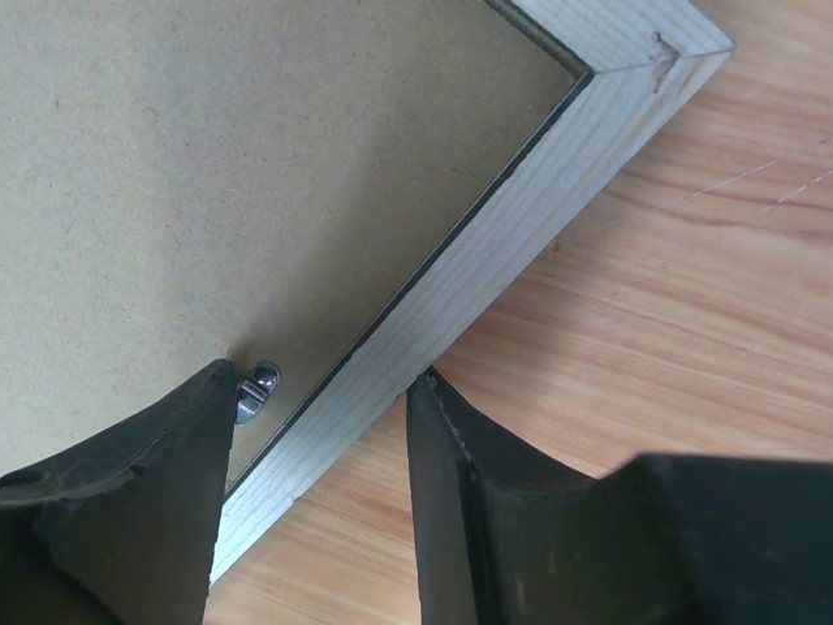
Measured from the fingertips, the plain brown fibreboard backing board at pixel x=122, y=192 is 0.07 metres away.
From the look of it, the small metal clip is 0.15 metres from the camera.
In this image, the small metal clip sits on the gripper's left.
